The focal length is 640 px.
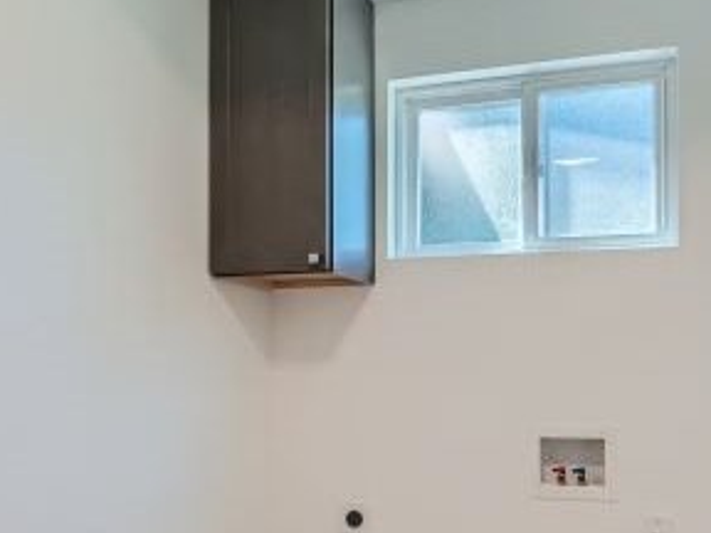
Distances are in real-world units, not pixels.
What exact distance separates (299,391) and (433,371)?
0.53 meters

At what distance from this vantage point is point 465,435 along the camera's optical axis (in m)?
2.08

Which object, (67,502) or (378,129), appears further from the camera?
(378,129)

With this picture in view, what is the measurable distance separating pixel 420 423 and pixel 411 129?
1086 mm

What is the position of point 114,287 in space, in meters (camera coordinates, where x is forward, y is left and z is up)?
(1.84, 0.62, -0.07)

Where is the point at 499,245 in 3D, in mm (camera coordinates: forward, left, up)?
(2212, -518, 67)

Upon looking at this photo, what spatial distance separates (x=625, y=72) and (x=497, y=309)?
2.97 ft

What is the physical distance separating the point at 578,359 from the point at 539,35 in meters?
1.09

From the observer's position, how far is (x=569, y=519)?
6.20 ft

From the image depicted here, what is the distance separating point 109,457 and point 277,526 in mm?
815

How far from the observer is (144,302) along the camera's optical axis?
1.93 m

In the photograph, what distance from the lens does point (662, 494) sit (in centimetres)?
178

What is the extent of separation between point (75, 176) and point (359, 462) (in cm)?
123

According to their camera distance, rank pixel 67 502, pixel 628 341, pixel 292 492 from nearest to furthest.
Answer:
pixel 67 502 → pixel 628 341 → pixel 292 492

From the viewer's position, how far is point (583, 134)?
86.1 inches

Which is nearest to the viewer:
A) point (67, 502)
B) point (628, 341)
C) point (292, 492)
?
point (67, 502)

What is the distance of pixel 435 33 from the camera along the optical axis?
7.76 ft

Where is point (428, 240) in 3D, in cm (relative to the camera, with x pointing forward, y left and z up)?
(235, -28, 8)

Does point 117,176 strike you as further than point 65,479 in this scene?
Yes

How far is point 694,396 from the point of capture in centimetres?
179

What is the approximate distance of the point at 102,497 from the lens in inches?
67.5

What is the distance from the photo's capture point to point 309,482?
7.55ft
